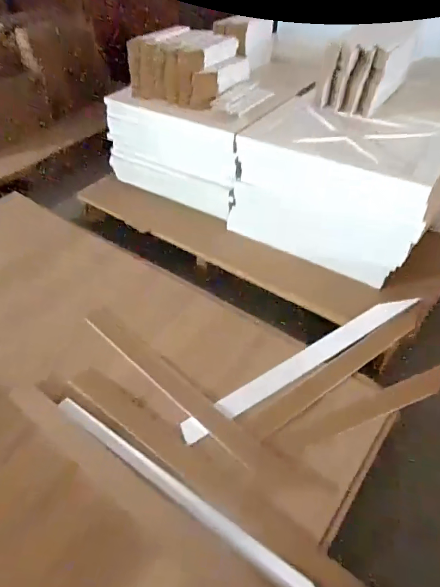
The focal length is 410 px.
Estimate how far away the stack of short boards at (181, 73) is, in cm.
108.4
